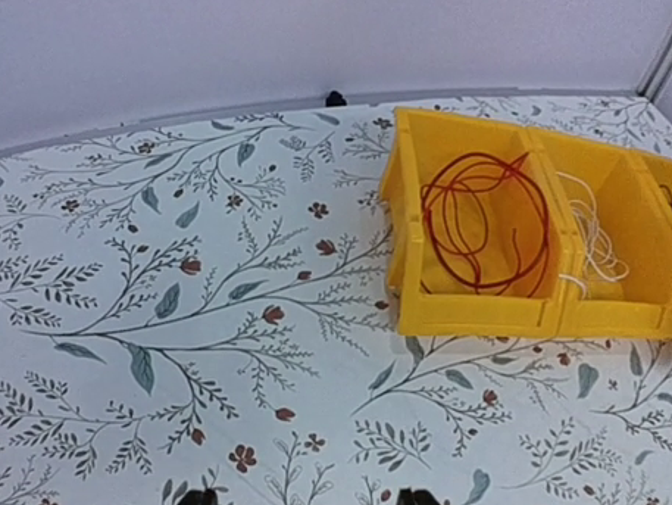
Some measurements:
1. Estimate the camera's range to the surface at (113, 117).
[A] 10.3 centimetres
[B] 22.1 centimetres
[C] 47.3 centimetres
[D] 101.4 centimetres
C
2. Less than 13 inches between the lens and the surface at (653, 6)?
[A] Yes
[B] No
B
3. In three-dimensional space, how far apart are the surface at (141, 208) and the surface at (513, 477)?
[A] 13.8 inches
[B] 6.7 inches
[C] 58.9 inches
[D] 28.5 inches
A
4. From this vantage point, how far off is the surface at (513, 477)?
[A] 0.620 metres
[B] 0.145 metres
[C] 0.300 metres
C
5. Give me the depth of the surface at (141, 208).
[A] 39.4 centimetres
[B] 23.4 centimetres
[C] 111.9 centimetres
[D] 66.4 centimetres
A
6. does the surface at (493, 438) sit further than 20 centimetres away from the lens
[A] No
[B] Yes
B
